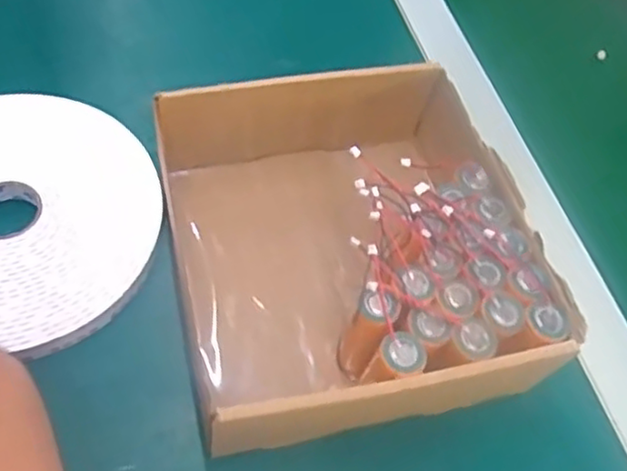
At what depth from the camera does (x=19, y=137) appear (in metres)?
0.421

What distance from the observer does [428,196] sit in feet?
1.203

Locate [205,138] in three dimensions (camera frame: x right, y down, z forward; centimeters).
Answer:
(-6.9, -6.2, 42.5)

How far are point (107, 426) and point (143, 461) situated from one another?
0.026 metres

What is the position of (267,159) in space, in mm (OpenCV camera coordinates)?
(-32, -52, 458)

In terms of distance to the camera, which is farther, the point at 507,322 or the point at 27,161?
the point at 27,161

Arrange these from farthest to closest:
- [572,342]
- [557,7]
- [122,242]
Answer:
[557,7] → [122,242] → [572,342]

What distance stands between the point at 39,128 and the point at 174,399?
19.8 centimetres

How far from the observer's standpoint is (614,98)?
831 mm

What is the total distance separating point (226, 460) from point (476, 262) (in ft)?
0.546

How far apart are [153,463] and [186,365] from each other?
0.180 ft

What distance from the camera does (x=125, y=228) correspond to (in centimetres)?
40.1

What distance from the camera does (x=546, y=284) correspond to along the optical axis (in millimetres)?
354

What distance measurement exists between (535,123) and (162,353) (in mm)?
638

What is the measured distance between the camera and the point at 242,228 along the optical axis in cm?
42.2

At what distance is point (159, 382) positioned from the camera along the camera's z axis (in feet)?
1.218

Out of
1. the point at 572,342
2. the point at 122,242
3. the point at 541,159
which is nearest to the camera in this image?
the point at 572,342

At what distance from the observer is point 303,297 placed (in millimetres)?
408

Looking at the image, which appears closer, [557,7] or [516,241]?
[516,241]

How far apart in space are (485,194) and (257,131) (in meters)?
0.149

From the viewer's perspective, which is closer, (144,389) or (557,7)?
(144,389)

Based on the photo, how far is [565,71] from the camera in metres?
0.830

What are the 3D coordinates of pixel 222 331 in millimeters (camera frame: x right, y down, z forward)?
(-53, 55, 390)
